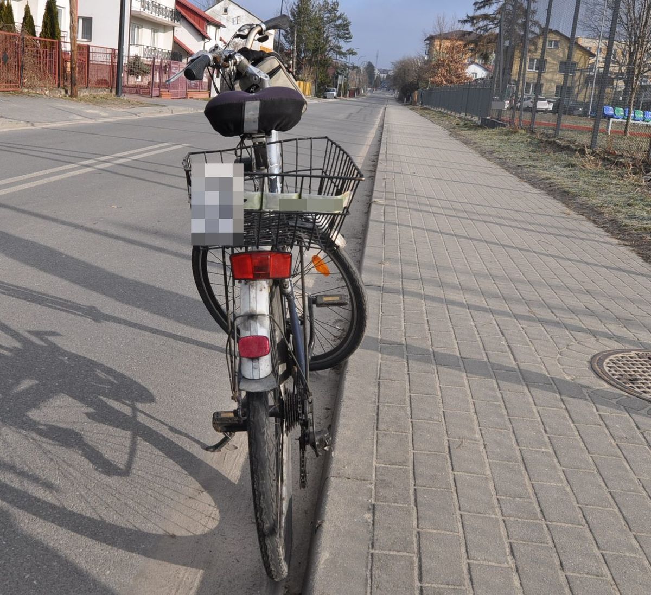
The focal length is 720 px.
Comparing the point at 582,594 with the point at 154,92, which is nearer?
the point at 582,594

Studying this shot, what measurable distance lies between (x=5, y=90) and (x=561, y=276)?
23.6m

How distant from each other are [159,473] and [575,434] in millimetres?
1916

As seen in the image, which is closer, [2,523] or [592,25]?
[2,523]

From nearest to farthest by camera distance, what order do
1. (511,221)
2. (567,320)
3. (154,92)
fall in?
(567,320) → (511,221) → (154,92)

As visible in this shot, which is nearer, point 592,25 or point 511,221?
point 511,221

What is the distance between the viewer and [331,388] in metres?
4.02

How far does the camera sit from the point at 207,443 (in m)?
3.33

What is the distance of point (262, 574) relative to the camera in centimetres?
252

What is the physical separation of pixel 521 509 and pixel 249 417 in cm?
118

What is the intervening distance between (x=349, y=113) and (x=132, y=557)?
1717 inches

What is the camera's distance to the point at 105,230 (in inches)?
279

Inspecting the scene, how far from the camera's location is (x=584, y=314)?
540 centimetres

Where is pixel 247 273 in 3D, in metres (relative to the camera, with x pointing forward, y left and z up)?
(2.34, 0.25, 0.08)

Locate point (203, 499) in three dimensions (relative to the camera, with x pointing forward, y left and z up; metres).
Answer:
(2.89, 0.49, -0.81)

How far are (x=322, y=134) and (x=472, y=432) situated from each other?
19291 mm

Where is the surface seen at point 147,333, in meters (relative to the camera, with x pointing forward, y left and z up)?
(4.52, 1.11, -0.23)

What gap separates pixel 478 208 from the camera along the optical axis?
10.3m

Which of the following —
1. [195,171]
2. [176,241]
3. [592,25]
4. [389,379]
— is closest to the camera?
[195,171]

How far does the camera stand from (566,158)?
1677 centimetres

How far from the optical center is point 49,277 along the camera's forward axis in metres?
5.43

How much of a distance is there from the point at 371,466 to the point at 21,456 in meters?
1.47

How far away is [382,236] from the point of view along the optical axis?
773 centimetres
